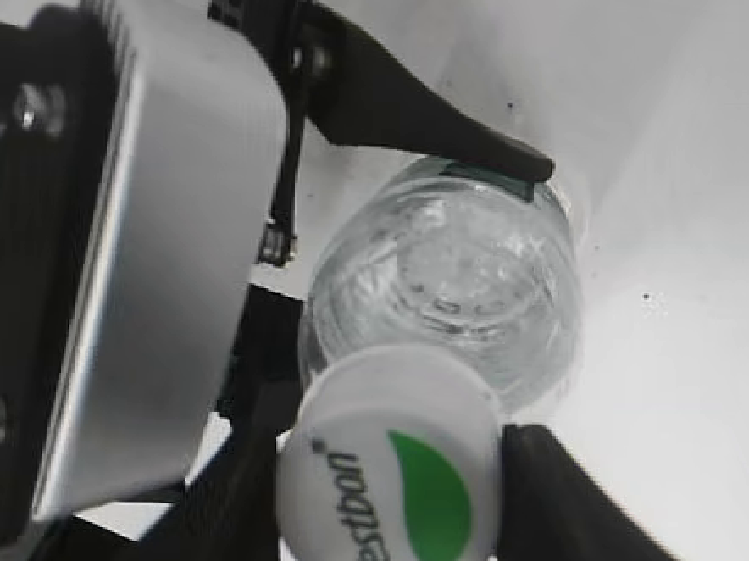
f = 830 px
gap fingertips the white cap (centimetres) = 1.5
